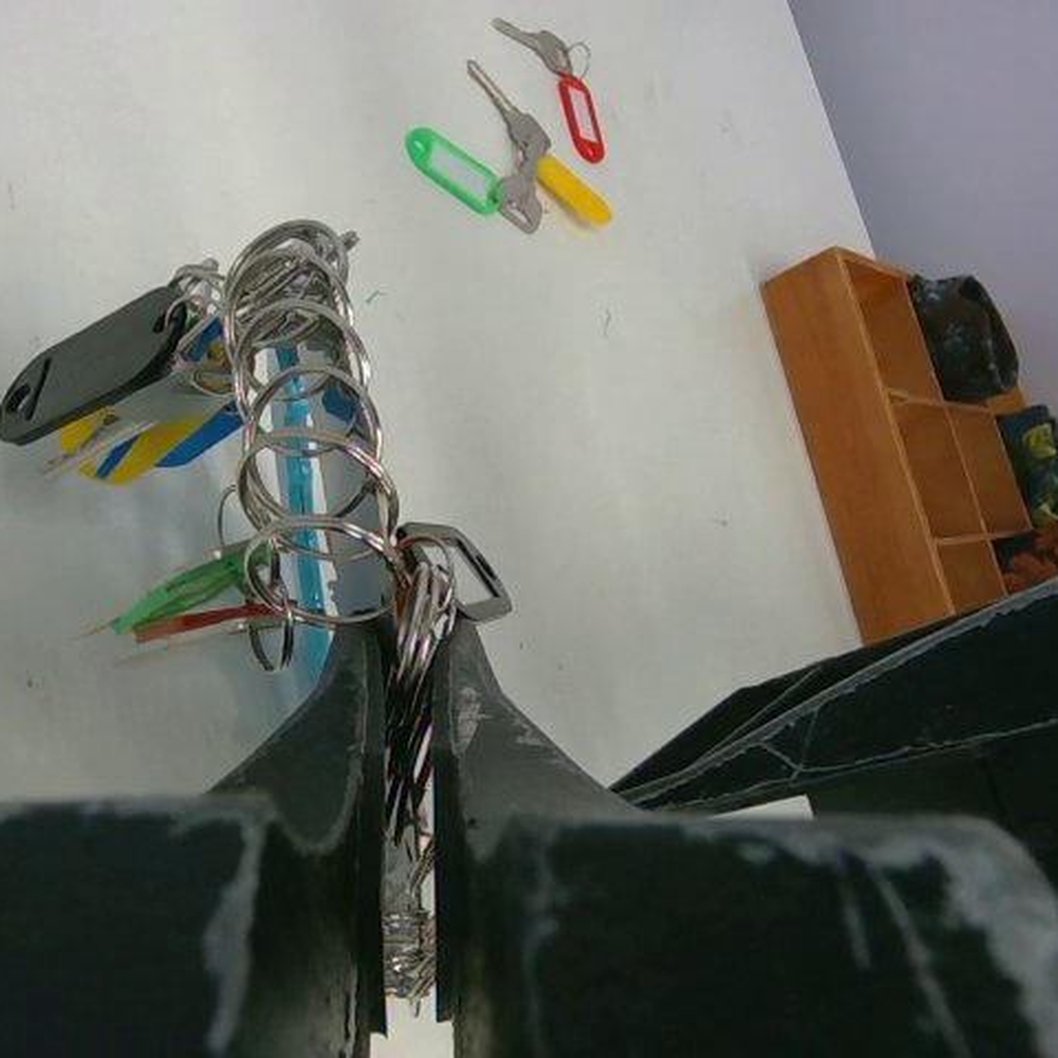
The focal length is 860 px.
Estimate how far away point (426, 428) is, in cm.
30.9
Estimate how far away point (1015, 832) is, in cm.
3.3
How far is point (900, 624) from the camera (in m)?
0.450
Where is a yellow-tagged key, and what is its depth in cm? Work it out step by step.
Location: (554, 175)
Opposite edges: (540, 162), (605, 221)
Span in pixels = √((605 - 540)² + (221 - 162)²) = 88 px
Real span ≈ 4.1 cm
Distance from the camera = focal length × real span / span in pixels = 860 × 4.1 / 88 = 40.1 cm
